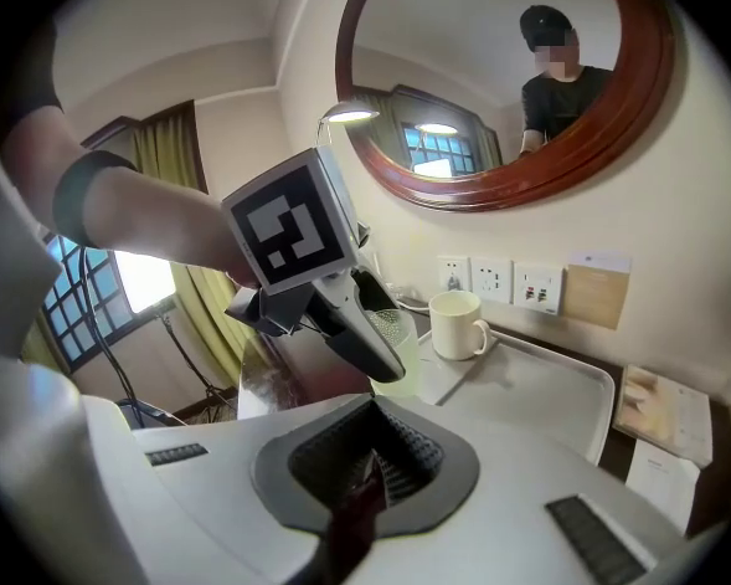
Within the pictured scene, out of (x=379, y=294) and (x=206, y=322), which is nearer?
(x=379, y=294)

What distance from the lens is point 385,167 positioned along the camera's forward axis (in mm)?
452

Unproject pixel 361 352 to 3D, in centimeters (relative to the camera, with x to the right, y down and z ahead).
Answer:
(-0.3, 4.5, 13.7)

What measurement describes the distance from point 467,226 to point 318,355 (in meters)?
0.453

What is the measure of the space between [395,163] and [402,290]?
0.375m

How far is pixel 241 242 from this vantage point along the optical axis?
113 millimetres

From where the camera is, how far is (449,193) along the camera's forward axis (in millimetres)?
330

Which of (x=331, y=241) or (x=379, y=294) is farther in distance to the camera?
(x=379, y=294)

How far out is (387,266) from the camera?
2.204 ft

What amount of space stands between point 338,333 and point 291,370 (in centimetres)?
35.7

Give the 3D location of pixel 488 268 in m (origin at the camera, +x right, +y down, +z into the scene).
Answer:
(0.251, -0.050, 0.339)

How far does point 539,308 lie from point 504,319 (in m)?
0.085

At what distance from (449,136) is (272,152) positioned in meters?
1.208

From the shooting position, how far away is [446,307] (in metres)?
0.309

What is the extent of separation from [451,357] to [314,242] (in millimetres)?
282

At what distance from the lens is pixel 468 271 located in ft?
1.256

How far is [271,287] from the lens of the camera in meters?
0.123

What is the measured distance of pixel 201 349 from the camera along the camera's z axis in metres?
1.094

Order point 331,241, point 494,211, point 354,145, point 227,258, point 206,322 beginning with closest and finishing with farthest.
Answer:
point 331,241 → point 227,258 → point 494,211 → point 354,145 → point 206,322

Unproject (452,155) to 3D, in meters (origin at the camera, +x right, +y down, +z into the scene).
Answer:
(0.167, -0.269, 0.299)

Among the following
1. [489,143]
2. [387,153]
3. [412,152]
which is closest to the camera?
[489,143]

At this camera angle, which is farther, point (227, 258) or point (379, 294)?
point (379, 294)

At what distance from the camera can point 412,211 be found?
469 mm
